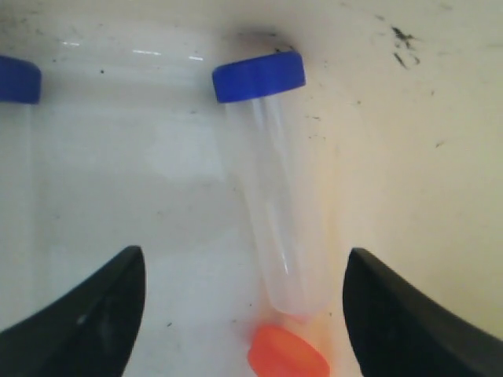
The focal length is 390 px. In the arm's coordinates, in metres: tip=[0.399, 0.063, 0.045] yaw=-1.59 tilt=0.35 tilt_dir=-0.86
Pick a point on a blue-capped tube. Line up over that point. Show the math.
Blue-capped tube: pixel (271, 228)
Going straight down, the gripper lands at: (219, 234)
Offset right in the picture ≈ 0.023 m
Offset up in the picture ≈ 0.001 m
Picture right, in the arm's axes = (cos(yaw), sin(yaw)) = (cos(-1.59), sin(-1.59)) = (-0.019, -1.000)
Picture up, in the arm's axes = (-sin(yaw), cos(yaw)) = (1.000, -0.019)
Move = offset right × picture right + offset up × picture up = 0.023 × (-0.019, -1.000) + 0.001 × (1.000, -0.019) = (0.001, -0.023) m
Goal = tip + move = (0.399, 0.063) + (0.001, -0.023) = (0.400, 0.040) m
Length of the move = √(0.001² + (-0.023)²) = 0.023 m
Lined up before the move (within 0.02 m)? 0.023 ≥ 0.02, so no
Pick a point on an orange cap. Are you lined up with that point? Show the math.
Orange cap: pixel (286, 356)
Going straight down, the gripper lands at: (219, 234)
Offset right in the picture ≈ 0.024 m
Offset up in the picture ≈ -0.048 m
Picture right, in the arm's axes = (cos(yaw), sin(yaw)) = (cos(-1.59), sin(-1.59)) = (-0.019, -1.000)
Picture up, in the arm's axes = (-sin(yaw), cos(yaw)) = (1.000, -0.019)
Move = offset right × picture right + offset up × picture up = 0.024 × (-0.019, -1.000) + (-0.048) × (1.000, -0.019) = (-0.048, -0.023) m
Goal = tip + move = (0.399, 0.063) + (-0.048, -0.023) = (0.351, 0.040) m
Length of the move = √((-0.048)² + (-0.023)²) = 0.053 m
Lined up (within 0.02 m)? 0.053 ≥ 0.02, so no
